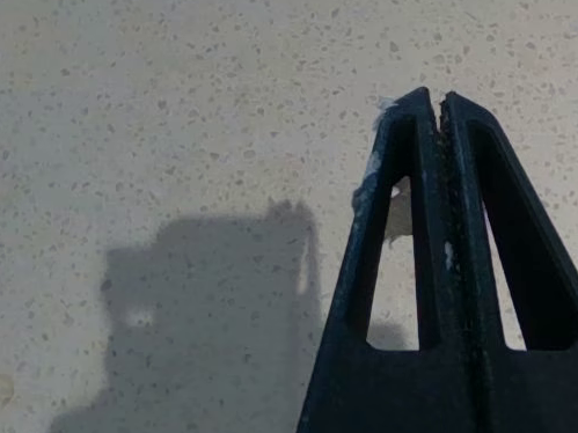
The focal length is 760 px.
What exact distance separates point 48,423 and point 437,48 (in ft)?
0.810

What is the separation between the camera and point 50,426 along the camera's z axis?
345mm

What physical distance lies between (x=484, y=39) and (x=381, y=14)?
0.053 metres

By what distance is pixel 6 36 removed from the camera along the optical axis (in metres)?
0.388

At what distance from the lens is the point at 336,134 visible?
351 millimetres

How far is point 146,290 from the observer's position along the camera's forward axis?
0.350m

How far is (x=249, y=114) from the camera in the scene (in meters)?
0.360

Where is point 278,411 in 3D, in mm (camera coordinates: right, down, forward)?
(-4, 83, 332)

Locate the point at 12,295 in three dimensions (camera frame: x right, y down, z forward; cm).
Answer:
(-12.6, 3.5, 36.0)

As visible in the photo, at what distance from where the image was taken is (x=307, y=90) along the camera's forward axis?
14.10 inches

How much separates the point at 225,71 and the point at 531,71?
14.9 centimetres

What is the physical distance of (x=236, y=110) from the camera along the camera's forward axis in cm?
36.1

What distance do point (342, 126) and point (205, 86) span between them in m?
0.071

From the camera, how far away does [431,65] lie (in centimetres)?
35.2

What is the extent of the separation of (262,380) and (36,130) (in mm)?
164

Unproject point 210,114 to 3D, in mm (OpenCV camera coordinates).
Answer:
(-37, -51, 363)

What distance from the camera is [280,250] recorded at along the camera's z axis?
34.4 cm

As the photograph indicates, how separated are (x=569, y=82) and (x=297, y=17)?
138 mm
